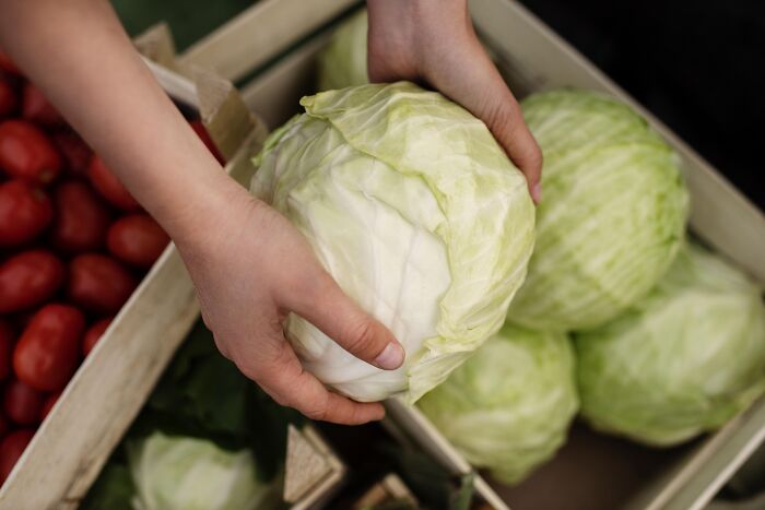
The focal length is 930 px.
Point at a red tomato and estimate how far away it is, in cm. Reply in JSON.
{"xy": [49, 347], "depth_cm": 67.8}
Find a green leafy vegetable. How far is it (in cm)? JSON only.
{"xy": [400, 226], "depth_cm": 53.1}
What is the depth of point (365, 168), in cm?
53.4
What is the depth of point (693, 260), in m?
0.80
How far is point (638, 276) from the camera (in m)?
0.70
